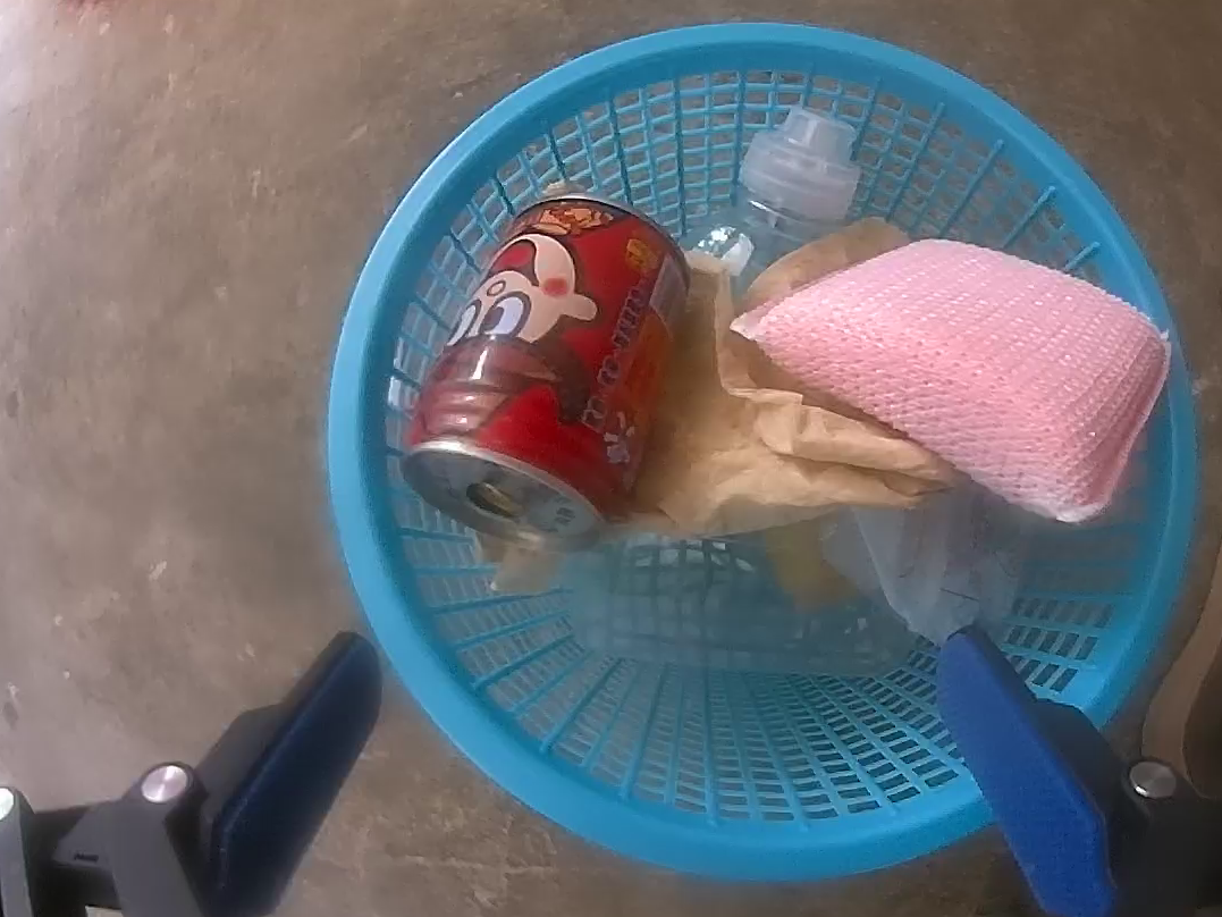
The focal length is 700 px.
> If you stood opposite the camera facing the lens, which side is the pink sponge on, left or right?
left
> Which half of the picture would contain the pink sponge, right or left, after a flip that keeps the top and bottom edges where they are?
left
